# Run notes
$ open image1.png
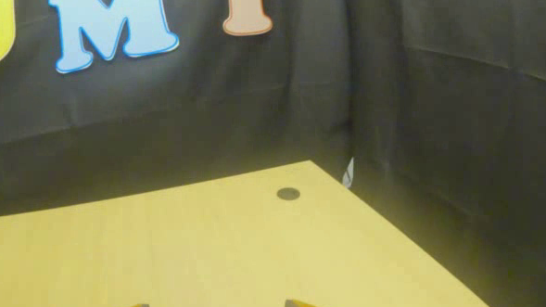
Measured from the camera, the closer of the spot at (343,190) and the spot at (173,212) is the spot at (173,212).
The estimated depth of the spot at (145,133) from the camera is 28.8 inches.
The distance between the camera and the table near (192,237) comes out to 19.8 inches.
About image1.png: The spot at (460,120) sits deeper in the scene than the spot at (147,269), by 8.0 inches.
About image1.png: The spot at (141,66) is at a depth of 26.8 inches.
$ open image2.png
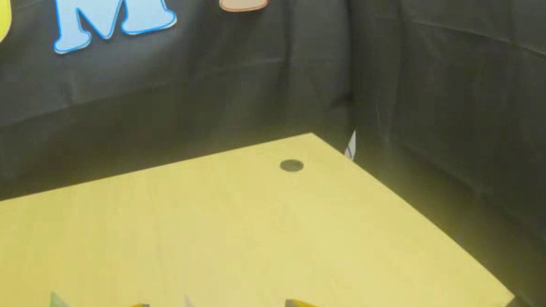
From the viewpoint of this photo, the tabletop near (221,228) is 18.6 inches away.
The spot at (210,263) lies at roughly 15.7 inches from the camera.
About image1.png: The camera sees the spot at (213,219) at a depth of 22.0 inches.
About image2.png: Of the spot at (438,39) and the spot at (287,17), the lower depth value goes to the spot at (438,39).
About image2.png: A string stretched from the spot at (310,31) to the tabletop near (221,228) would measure 26.9 inches.
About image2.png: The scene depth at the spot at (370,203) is 21.4 inches.
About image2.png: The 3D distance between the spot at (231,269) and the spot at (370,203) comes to 11.8 inches.
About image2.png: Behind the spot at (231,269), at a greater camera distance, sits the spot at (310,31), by 16.8 inches.
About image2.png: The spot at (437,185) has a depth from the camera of 28.3 inches.
